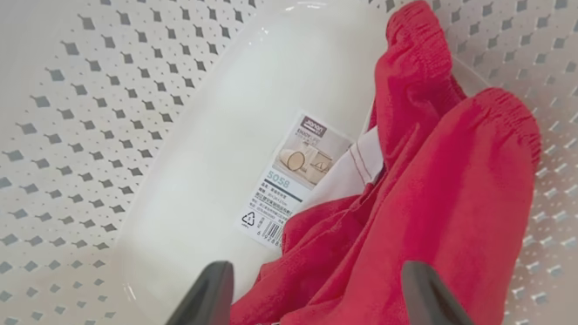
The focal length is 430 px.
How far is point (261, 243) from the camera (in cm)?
28.2
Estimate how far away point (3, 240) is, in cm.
20.1
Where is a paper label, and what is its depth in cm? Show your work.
Location: (293, 174)
Edges: (258, 241), (326, 126)
Apparent span = sqrt((326 - 258)^2 + (241 - 126)^2) = 134 px
True span: about 8.7 cm
Distance from the camera = focal length * true span / apparent span = 430 * 8.7 / 134 = 27.9 cm
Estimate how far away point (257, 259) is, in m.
0.281
